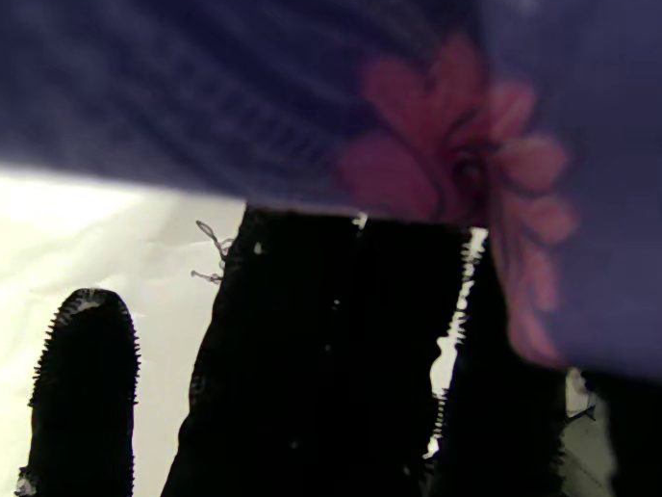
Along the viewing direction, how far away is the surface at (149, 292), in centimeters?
66.2 cm.
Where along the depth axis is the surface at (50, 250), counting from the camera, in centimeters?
57.7 cm.
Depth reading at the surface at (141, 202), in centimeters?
62.8 cm.
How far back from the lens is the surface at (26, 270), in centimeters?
56.6 cm.
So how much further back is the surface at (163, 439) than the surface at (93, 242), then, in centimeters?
9.1 cm.
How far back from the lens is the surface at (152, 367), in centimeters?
67.6 cm.
